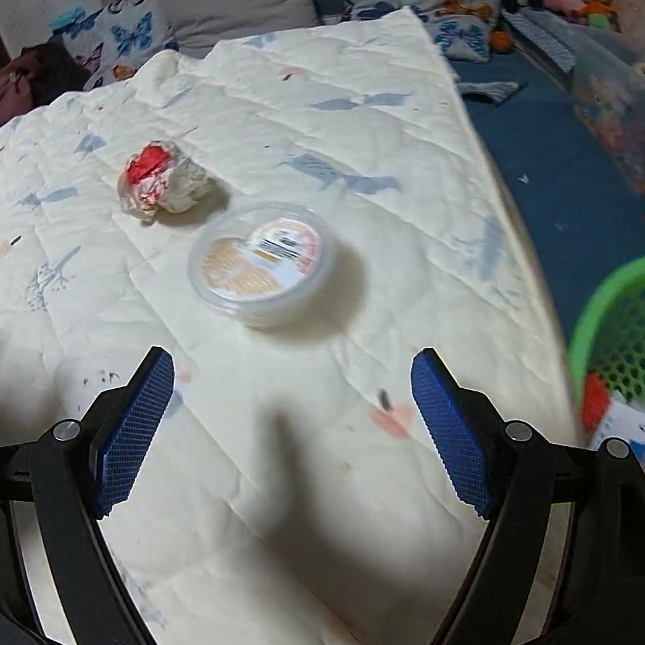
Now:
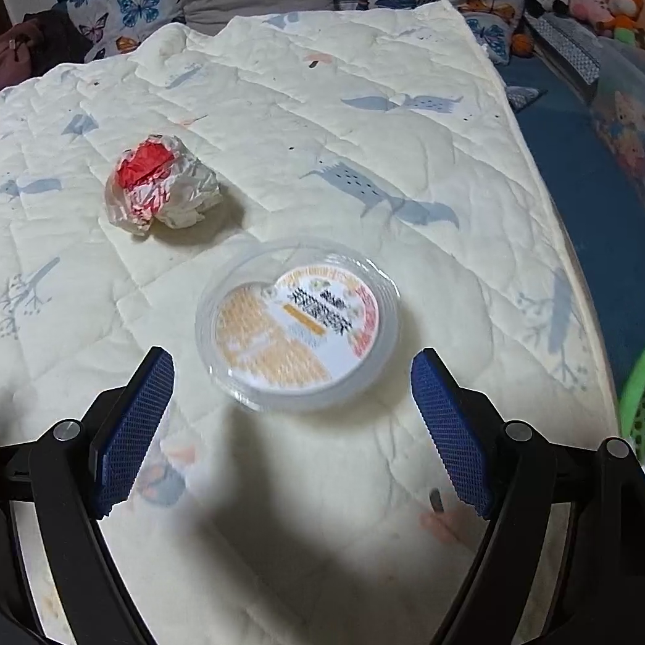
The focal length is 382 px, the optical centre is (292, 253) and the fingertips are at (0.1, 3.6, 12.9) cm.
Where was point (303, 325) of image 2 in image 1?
[264, 259]
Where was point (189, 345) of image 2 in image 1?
[186, 295]
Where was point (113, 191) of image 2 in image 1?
[124, 187]
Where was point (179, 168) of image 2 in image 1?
[175, 163]
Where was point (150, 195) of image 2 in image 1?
[153, 184]
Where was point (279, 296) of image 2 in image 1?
[250, 246]
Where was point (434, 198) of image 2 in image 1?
[382, 173]
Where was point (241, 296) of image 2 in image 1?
[222, 247]
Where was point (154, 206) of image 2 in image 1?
[157, 193]
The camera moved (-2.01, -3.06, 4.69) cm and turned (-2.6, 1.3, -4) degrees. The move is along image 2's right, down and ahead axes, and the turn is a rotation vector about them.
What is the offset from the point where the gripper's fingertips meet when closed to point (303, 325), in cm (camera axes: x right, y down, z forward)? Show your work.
In image 1: (264, 259)
Lens distortion: small
With the camera's turn undone = (264, 259) rotated by (2.6, -1.3, 4) degrees = (256, 239)
Parallax in y = 239 - 325 = -86 px
Pixels from centre = 239 - 253 = -14 px
Depth = (focal length * move down - pixels from centre * move ahead) / parallax = (382 * (-3.06) - (-14) * 4.69) / (-86) = (-1168.92 - (-65.66)) / (-86) = -1103.26 / (-86) = 12.8 cm
Right of the camera = (x - centre x) * depth / focal length = (303 - 292) * 12.8 / 382 = 0.4 cm
Down from the camera = (y - centre y) * depth / focal length = (325 - 253) * 12.8 / 382 = 2.4 cm
From the fingertips = (right, down, depth) - fingertips = (0.4, 2.4, 12.8) - (0.1, 3.6, 12.9) = (0.3, -1.2, -0.1) cm
Would the fingertips close on that exact spot? maybe
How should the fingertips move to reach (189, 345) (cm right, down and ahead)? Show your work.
In image 1: (186, 295)
Lens distortion: small
With the camera's turn undone = (186, 295) rotated by (2.6, -1.3, 4) degrees = (175, 270)
Parallax in y = 270 - 345 = -75 px
Pixels from centre = 270 - 253 = 17 px
Depth = (focal length * move down - pixels from centre * move ahead) / parallax = (382 * (-3.06) - 17 * 4.69) / (-75) = (-1168.92 - 79.73) / (-75) = -1248.65 / (-75) = 16.6 cm
Right of the camera ≈ -4.7 cm
Down from the camera ≈ 4.2 cm
From the fingertips = (right, down, depth) - fingertips = (-4.7, 4.2, 16.6) - (0.1, 3.6, 12.9) = (-4.8, 0.6, 3.7) cm
Would the fingertips close on that exact spot? no
